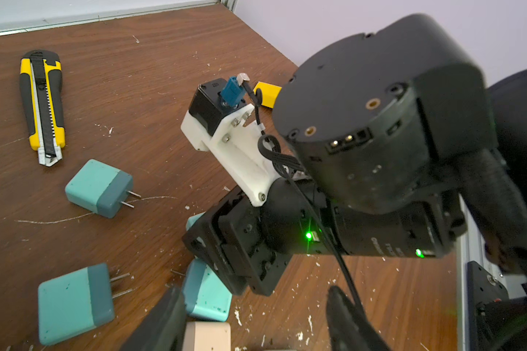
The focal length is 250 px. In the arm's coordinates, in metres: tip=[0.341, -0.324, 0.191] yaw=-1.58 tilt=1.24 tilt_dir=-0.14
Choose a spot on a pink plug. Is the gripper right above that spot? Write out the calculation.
Pink plug: at (207, 336)
Spot straight below the gripper: (180, 346)
Offset right in the image ≈ 0.017 m
Offset up in the image ≈ 0.004 m
Image right, in the arm's axes = (cos(yaw), sin(yaw)) = (cos(-1.58), sin(-1.58)) = (-0.009, -1.000)
Image up, in the arm's axes = (-sin(yaw), cos(yaw)) = (1.000, -0.009)
Move = offset right · image right + offset up · image up = 0.017 · (-0.009, -1.000) + 0.004 · (1.000, -0.009) = (0.004, -0.017) m
Target = tip + move = (0.341, -0.324) + (0.004, -0.017) = (0.345, -0.341) m
Distance to move = √(0.004² + (-0.017)²) = 0.017 m
Lined up (within 0.02 m)? 0.017 < 0.02, so yes
